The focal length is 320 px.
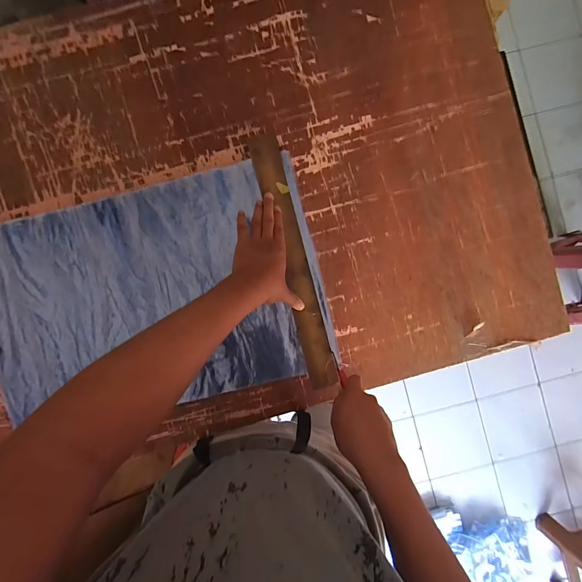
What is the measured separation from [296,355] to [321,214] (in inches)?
9.96

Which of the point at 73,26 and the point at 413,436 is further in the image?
the point at 413,436

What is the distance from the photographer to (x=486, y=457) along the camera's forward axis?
1499 mm

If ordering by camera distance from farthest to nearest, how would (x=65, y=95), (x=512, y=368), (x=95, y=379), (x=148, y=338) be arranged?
(x=512, y=368)
(x=65, y=95)
(x=148, y=338)
(x=95, y=379)

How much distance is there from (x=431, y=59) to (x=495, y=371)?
1381mm

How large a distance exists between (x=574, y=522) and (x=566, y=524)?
3.4 cm

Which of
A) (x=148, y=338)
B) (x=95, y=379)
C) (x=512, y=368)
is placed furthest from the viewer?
(x=512, y=368)

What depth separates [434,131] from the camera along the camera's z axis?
56.1 cm

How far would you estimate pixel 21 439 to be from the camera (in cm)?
22.6

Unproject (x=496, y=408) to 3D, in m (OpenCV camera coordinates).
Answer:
(0.972, 0.553, 1.496)

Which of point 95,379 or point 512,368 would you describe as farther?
point 512,368

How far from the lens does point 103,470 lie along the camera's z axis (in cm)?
25.6

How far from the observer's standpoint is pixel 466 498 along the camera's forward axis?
1.477m

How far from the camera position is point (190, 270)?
0.548 meters

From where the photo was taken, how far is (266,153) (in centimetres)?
53.6

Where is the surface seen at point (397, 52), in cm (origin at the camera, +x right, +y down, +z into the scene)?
(18.7, -42.0, 55.6)

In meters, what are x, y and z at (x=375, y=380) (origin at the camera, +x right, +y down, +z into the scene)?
(0.155, 0.164, 0.582)

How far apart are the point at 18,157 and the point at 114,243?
0.738ft

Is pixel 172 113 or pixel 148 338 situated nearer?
pixel 148 338

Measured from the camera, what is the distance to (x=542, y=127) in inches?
60.06

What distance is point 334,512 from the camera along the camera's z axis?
331 millimetres

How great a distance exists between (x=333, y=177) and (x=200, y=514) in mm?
514

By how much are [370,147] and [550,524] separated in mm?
1911
